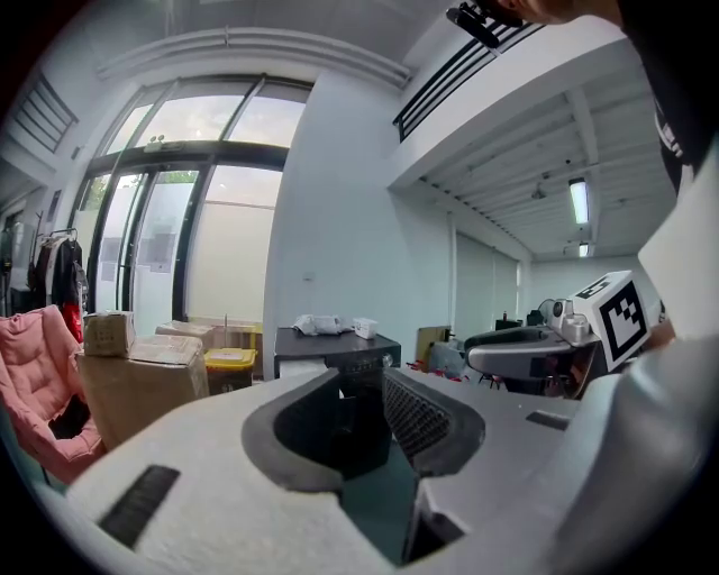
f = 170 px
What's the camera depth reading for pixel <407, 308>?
It's roughly 1.90 metres from the lens.
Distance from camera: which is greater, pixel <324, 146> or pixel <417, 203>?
Pixel <417, 203> is farther.
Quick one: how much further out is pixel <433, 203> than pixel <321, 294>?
About 0.62 metres further away.
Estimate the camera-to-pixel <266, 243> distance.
Approximately 1.64 metres.
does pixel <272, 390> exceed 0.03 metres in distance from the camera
Yes.
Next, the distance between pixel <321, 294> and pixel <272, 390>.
Looks like 1.50 metres.
